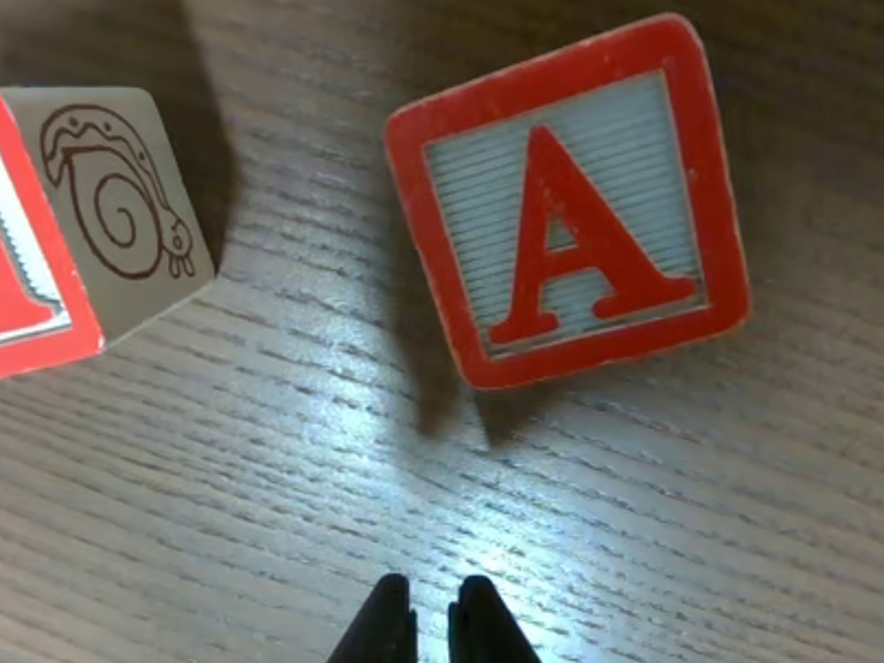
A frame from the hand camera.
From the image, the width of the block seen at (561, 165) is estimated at 2.9 cm.
